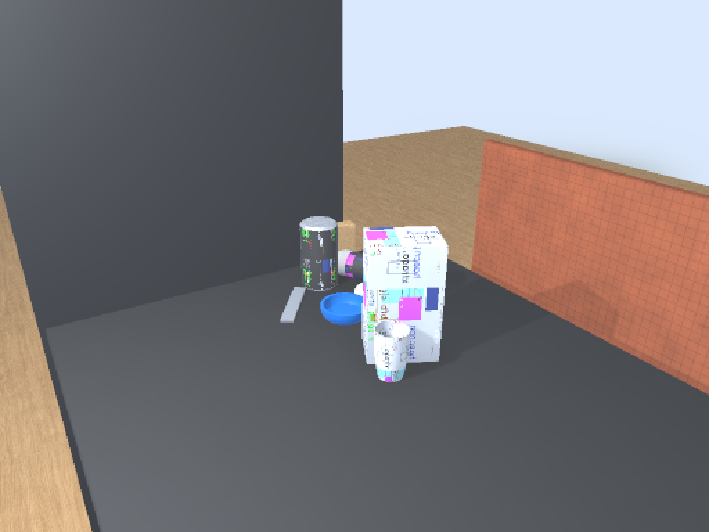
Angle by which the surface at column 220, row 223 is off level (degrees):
90
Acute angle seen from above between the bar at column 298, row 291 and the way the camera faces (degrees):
5
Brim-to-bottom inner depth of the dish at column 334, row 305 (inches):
0.7
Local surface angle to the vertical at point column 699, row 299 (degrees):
0
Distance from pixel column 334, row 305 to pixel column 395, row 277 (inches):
9.1
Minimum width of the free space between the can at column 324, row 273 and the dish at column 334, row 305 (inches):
1.9
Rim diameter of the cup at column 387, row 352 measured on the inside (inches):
1.8
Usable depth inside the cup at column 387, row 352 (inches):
2.7
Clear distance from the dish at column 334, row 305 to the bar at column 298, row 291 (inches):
1.6
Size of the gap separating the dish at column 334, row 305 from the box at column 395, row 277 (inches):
1.4
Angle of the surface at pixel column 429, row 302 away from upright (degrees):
0
